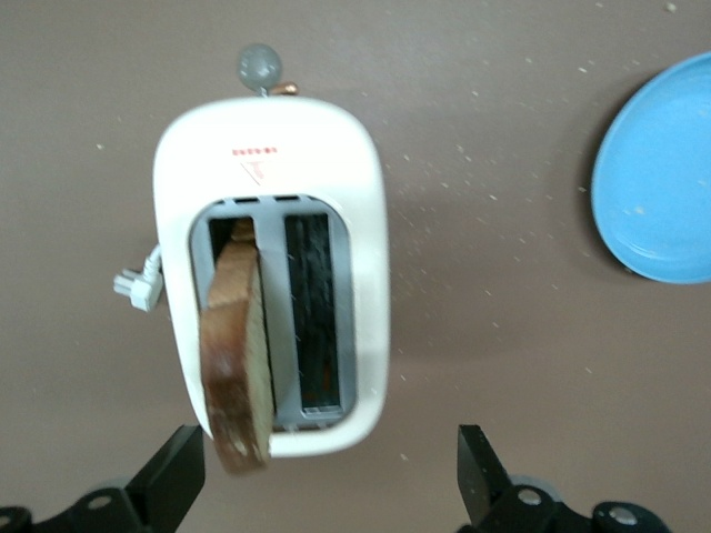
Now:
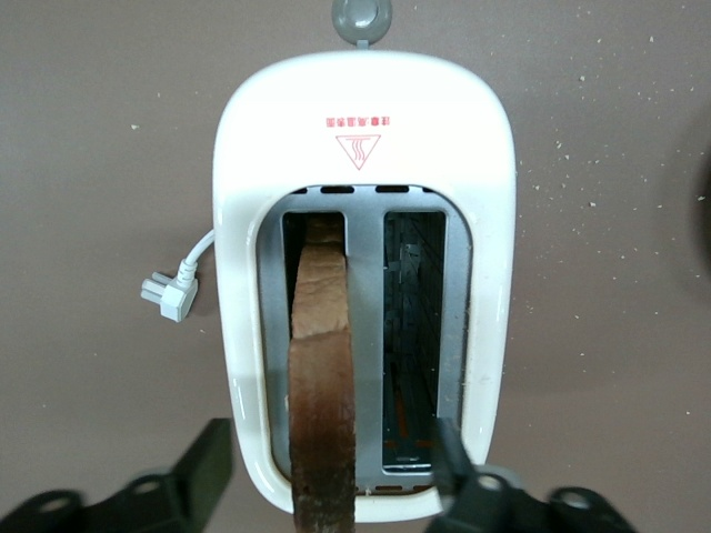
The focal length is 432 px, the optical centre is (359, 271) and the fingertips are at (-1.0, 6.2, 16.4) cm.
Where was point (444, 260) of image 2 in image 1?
[331, 249]
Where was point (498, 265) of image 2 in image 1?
[371, 251]
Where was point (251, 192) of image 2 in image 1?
[183, 204]
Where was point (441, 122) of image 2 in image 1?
[316, 148]
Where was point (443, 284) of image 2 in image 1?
[332, 267]
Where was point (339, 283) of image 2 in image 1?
[244, 268]
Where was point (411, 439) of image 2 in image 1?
[330, 391]
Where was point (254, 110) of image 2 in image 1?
[180, 145]
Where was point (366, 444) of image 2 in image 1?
[286, 392]
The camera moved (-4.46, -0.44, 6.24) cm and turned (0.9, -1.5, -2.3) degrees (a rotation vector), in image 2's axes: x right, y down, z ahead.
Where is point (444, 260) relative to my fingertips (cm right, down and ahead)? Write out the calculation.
Same point in image 1: (331, 249)
Lens distortion: small
Without the rotation = (331, 249) rotated by (-0.9, 1.5, 2.3) degrees = (343, 255)
Shift in x = 343 - 444 = -101 px
Pixels from centre = 343 - 359 = -16 px
Depth = (focal length · move right - pixels from centre · move ahead) / shift = (432 · (-4.46) - (-16) · 6.24) / (-101) = (-1926.72 - (-99.84)) / (-101) = -1826.88 / (-101) = 18.1 cm
Right of the camera = (x - centre x) · depth / focal length = (444 - 359) · 18.1 / 432 = 3.6 cm
Down from the camera = (y - centre y) · depth / focal length = (260 - 271) · 18.1 / 432 = -0.5 cm
Offset = (right, down, depth) - fingertips = (3.6, -0.5, 18.1) - (-1.0, 6.2, 16.4) = (4.6, -6.7, 1.7) cm
Between the fingers? no
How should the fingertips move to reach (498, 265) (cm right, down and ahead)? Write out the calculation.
Same point in image 1: (371, 251)
Lens distortion: small
Without the rotation = (371, 251) rotated by (-0.9, 1.5, 2.3) degrees = (383, 259)
Shift in x = 383 - 498 = -115 px
Pixels from centre = 383 - 359 = 24 px
Depth = (focal length · move right - pixels from centre · move ahead) / shift = (432 · (-4.46) - 24 · 6.24) / (-115) = (-1926.72 - 149.76) / (-115) = -2076.48 / (-115) = 18.1 cm
Right of the camera = (x - centre x) · depth / focal length = (498 - 359) · 18.1 / 432 = 5.8 cm
Down from the camera = (y - centre y) · depth / focal length = (265 - 271) · 18.1 / 432 = -0.3 cm
Offset = (right, down, depth) - fingertips = (5.8, -0.3, 18.1) - (-1.0, 6.2, 16.4) = (6.8, -6.5, 1.7) cm
Between the fingers? no
